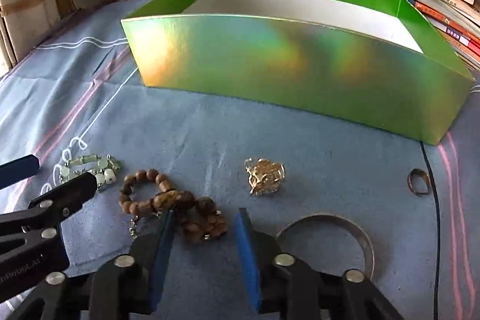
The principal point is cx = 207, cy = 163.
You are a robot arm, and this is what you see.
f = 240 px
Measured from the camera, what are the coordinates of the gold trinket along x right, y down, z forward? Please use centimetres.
(3.3, 1.0, 12.8)
